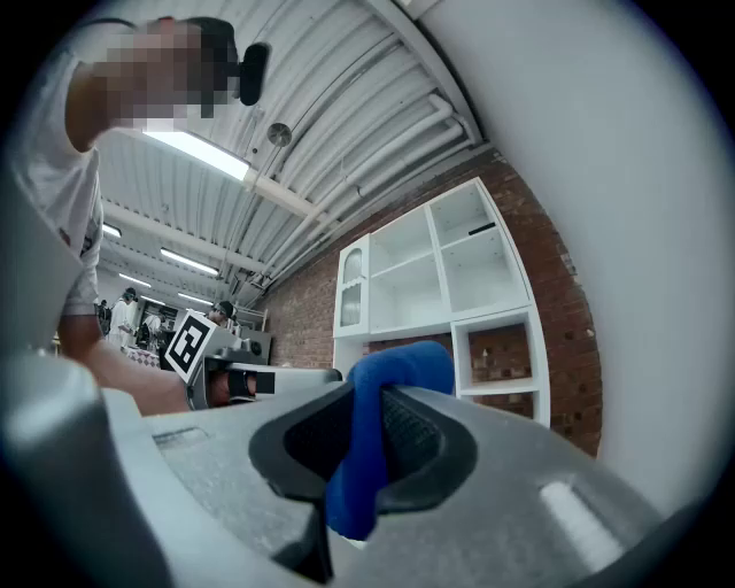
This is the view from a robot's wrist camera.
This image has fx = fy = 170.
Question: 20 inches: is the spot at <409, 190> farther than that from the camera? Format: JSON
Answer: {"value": true}

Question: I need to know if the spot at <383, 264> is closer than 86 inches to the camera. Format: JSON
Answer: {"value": true}

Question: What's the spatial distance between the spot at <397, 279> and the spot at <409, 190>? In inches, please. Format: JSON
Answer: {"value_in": 40.7}

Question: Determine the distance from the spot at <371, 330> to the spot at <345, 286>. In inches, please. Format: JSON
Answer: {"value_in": 14.7}

